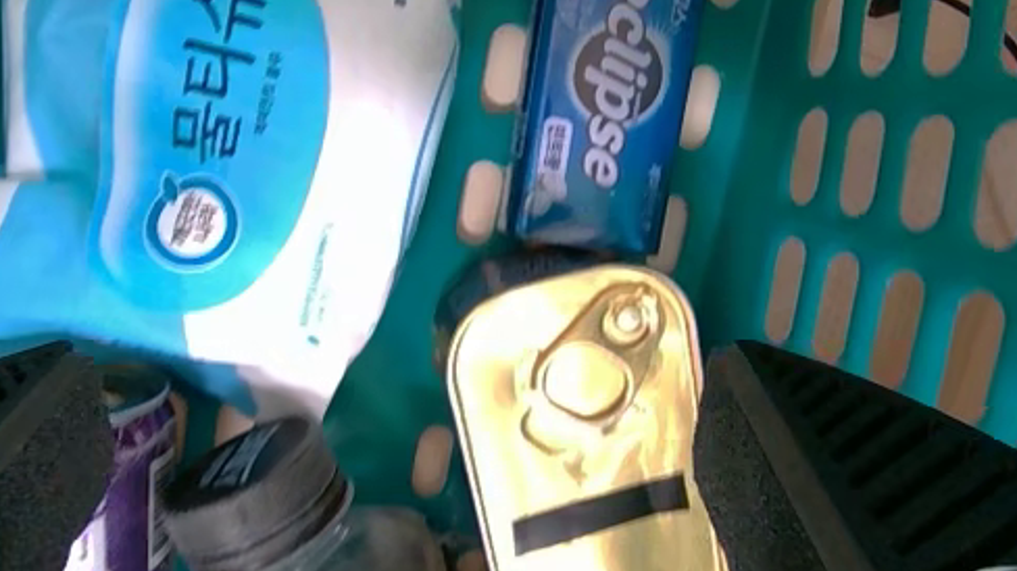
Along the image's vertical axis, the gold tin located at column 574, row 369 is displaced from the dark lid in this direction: up.
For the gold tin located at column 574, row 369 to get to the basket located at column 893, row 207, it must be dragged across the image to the right.
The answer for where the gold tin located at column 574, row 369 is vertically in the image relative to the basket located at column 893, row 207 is down.
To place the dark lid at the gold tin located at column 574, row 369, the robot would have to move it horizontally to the right in the image.
